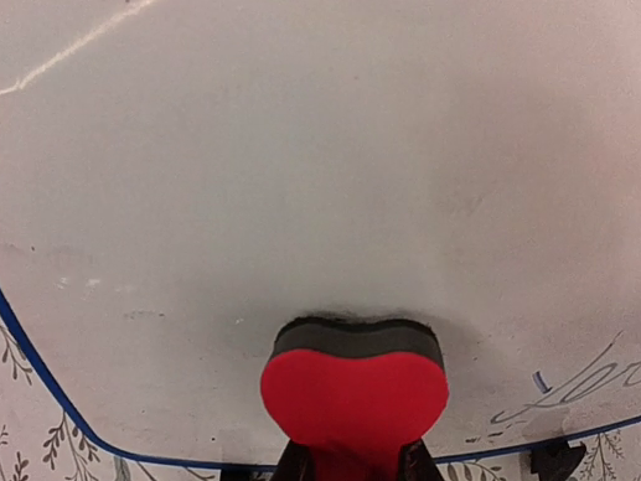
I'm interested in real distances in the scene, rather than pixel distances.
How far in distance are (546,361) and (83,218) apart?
13.5 centimetres

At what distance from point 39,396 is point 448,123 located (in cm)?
22.0

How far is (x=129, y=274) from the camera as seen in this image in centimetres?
9.1

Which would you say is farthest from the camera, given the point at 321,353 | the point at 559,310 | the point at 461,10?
the point at 559,310

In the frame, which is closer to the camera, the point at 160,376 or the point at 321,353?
the point at 321,353

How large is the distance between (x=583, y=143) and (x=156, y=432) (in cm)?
16.0

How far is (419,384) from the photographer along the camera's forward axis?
0.077 metres

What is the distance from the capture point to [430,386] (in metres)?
0.077

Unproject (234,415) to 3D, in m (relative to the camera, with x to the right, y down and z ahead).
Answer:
(-0.029, 0.057, 0.129)

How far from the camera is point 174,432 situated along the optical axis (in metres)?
0.139

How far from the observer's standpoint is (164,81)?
0.065 m

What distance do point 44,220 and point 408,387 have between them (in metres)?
0.086

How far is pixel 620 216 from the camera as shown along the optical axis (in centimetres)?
8.3

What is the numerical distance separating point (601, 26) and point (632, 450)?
0.818 feet

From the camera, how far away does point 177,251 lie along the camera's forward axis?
0.087 meters

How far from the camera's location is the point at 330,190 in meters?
0.079

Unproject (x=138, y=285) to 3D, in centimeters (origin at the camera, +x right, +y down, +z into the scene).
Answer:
(-4.3, 1.1, 9.4)

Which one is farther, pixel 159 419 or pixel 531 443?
pixel 531 443

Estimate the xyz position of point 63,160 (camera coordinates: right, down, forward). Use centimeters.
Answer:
(-5.2, -1.6, 7.4)

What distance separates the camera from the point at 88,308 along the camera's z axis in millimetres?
99

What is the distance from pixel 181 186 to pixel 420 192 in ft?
0.150

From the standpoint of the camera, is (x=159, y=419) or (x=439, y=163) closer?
(x=439, y=163)

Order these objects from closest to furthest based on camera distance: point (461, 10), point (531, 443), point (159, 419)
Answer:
point (461, 10) → point (159, 419) → point (531, 443)
